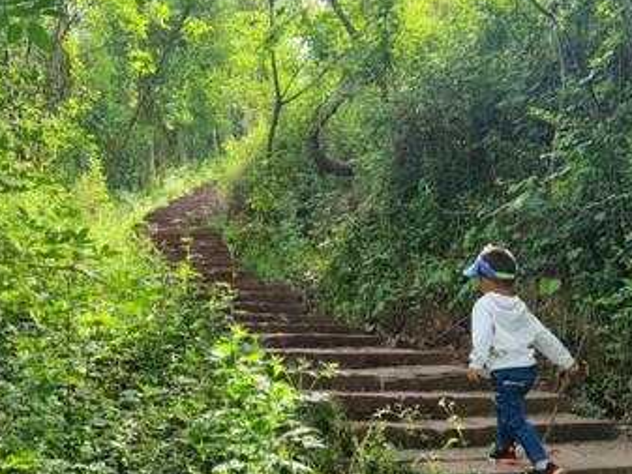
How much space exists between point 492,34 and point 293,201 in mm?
4487

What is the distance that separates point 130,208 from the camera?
1692 cm

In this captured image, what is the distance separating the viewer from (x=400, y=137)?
1012 cm

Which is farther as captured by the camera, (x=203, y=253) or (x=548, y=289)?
(x=203, y=253)

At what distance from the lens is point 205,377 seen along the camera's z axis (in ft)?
18.5

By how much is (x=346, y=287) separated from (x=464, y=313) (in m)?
2.14

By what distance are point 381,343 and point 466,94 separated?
119 inches

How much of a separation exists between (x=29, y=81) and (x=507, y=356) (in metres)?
6.24

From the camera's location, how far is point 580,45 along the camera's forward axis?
8.67 m

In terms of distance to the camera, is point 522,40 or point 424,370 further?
point 522,40

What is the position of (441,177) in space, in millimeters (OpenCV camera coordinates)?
(1447, -689, 9675)

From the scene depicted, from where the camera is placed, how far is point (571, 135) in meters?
7.75

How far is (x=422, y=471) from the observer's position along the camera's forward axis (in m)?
5.30

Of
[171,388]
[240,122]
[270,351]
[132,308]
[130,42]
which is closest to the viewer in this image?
[132,308]

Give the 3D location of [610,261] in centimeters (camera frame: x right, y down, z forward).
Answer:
(253, 21, 725)

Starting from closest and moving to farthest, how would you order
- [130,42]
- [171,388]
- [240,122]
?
[171,388] → [130,42] → [240,122]

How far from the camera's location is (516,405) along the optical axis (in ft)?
17.8

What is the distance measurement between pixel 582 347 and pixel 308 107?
8.54 m

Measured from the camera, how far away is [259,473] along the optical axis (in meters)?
4.18

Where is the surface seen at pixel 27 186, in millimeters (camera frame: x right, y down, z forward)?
(-1150, -201, 3261)

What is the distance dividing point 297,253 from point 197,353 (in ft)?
19.7

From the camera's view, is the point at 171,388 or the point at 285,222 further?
the point at 285,222

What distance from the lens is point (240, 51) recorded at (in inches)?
645
